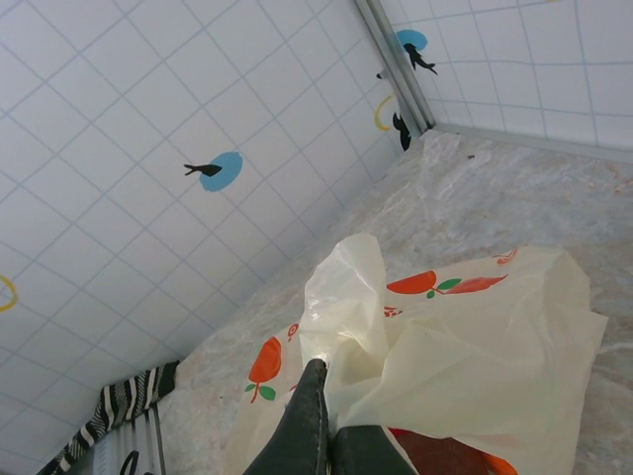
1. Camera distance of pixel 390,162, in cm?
81.6 cm
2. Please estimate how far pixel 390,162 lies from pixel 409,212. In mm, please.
226 mm
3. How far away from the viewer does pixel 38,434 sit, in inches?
26.6 in
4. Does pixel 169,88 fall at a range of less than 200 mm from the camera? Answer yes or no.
no
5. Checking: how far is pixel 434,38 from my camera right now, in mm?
619 mm
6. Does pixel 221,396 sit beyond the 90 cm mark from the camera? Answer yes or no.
no
